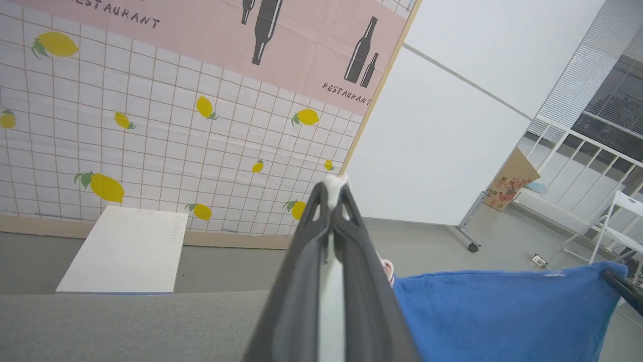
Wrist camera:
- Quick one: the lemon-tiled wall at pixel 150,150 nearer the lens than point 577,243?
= yes
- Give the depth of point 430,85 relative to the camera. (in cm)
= 93.0
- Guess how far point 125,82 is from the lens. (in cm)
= 51.6
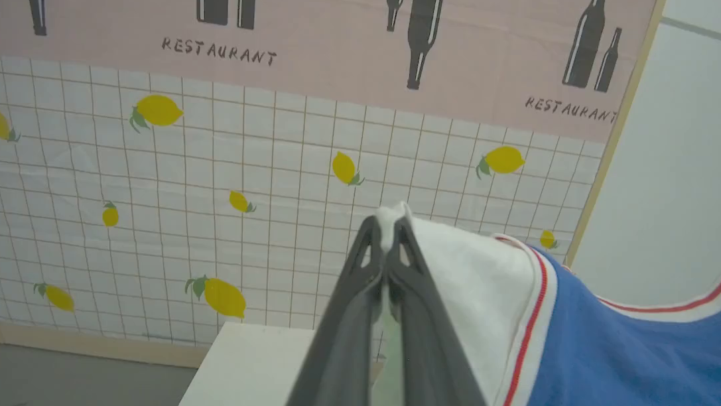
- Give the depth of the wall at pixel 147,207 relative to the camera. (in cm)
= 54.7
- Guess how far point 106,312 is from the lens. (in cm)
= 61.8
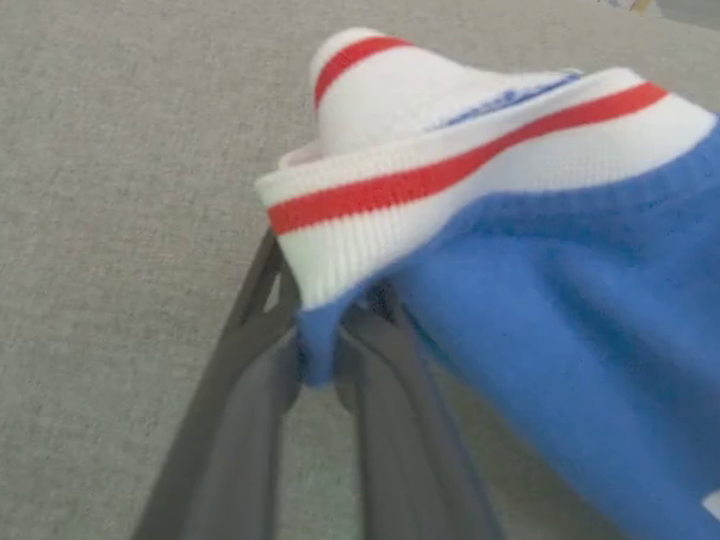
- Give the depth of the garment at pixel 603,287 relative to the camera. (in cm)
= 11.5
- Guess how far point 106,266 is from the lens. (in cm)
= 16.5
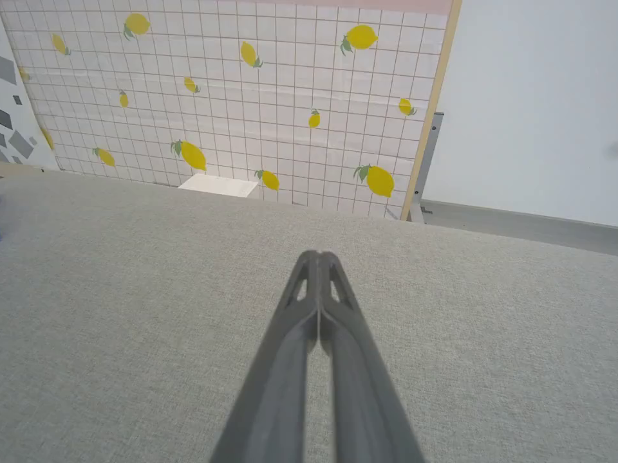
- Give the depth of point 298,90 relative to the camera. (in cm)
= 74.9
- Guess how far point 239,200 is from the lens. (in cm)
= 42.3
